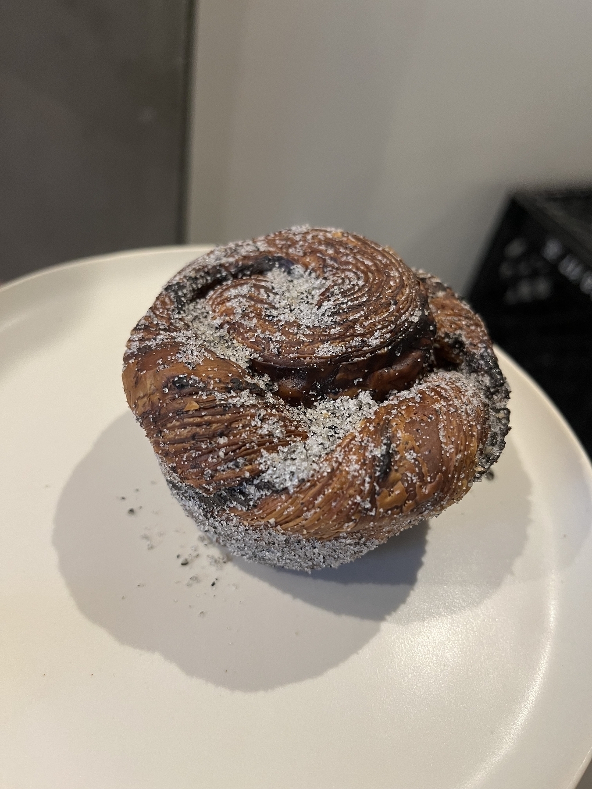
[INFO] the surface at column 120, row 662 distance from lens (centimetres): 18.9
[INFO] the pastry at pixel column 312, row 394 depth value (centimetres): 19.0
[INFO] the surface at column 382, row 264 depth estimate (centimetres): 20.3
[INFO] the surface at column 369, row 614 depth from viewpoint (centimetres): 20.6
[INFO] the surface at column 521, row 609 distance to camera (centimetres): 21.0
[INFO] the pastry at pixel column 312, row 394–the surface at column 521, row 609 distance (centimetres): 8.6
